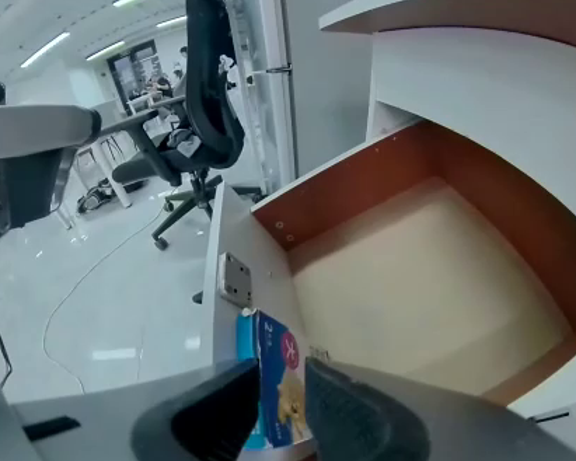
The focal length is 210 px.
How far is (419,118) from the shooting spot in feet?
0.784

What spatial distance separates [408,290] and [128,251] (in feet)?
4.325

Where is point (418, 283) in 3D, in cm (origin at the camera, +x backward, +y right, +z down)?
(-21.5, 14.9, 5.7)

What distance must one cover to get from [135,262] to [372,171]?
1155mm

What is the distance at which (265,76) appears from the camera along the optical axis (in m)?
0.539

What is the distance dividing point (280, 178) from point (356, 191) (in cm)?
44.4

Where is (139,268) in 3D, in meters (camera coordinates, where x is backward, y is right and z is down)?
(-0.919, -0.745, 0.173)

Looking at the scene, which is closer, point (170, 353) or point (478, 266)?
point (478, 266)

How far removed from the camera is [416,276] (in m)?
0.221

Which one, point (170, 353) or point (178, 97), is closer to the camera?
point (170, 353)

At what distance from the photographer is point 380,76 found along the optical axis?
205 mm

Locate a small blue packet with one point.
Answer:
(275, 384)

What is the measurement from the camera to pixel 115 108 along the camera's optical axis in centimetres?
329.4

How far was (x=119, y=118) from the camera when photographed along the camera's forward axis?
11.154 ft

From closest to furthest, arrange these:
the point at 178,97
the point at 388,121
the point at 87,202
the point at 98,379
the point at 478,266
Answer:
the point at 478,266 → the point at 388,121 → the point at 98,379 → the point at 178,97 → the point at 87,202

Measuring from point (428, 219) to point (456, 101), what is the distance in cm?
16.7

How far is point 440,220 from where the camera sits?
0.248 meters

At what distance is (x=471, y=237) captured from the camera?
21.2cm
